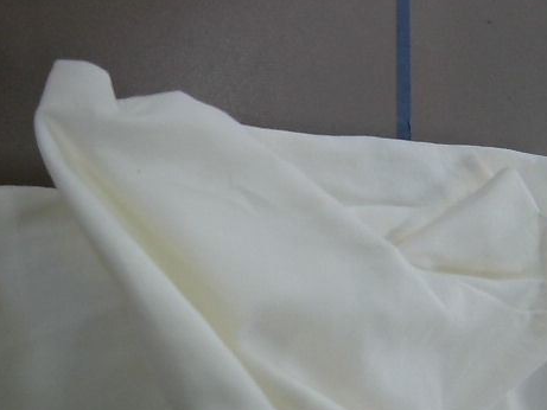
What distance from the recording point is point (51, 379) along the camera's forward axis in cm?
16.1

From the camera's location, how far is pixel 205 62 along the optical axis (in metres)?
0.226

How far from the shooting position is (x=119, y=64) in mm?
204

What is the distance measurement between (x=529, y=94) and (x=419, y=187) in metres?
0.149

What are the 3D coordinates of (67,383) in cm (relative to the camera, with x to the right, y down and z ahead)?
(-6.3, 5.4, 16.3)

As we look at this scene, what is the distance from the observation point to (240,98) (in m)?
0.231

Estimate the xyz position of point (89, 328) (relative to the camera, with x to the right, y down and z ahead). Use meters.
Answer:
(-0.058, 0.039, 0.170)

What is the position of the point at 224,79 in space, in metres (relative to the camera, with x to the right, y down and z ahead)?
(-0.020, -0.051, 0.229)

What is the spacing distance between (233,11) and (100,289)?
133 mm

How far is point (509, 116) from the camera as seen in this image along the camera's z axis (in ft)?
1.114

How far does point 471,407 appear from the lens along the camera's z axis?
0.832 ft

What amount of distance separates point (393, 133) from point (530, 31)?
6.66 inches

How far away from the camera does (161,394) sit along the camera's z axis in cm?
17.2

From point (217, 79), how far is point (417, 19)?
0.141 meters

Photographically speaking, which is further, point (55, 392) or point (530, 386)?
point (530, 386)

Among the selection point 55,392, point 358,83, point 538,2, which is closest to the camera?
point 55,392

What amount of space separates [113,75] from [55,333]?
0.094m

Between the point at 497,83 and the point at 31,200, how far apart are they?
28.0 centimetres

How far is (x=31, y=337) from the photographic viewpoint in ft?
0.528

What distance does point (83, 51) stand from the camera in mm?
198

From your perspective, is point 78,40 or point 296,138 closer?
point 78,40

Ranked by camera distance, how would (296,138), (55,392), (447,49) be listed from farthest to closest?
1. (447,49)
2. (296,138)
3. (55,392)

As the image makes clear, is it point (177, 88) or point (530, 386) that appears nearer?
point (177, 88)
